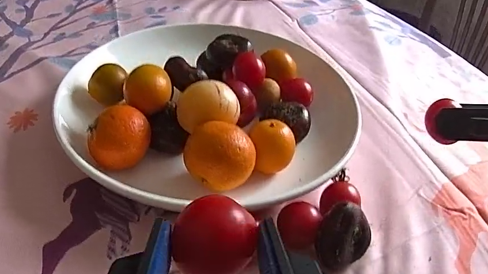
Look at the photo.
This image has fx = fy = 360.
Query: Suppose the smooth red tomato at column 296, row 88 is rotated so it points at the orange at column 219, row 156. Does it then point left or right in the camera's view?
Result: Left.
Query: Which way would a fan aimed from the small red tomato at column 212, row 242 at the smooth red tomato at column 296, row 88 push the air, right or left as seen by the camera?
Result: Right.
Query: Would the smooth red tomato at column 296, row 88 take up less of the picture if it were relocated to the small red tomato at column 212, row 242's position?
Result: No.
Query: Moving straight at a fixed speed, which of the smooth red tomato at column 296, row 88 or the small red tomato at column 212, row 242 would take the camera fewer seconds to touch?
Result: The small red tomato.
